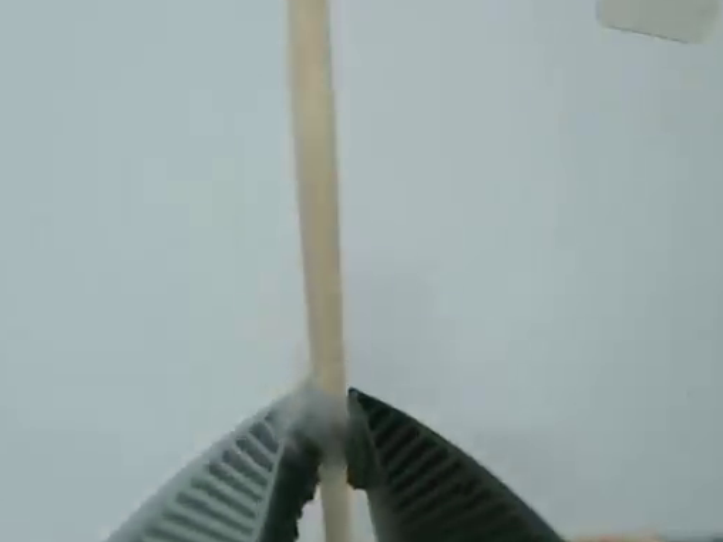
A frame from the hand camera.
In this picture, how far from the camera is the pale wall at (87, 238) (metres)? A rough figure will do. roughly 0.30 metres
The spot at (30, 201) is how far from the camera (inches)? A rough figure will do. roughly 11 inches
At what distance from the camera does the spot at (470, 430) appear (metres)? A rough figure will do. roughly 0.39 metres
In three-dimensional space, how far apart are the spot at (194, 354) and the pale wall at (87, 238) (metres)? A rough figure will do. roughly 0.08 metres
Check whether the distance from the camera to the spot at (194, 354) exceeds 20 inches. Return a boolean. false
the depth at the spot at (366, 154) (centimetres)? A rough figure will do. roughly 31 centimetres
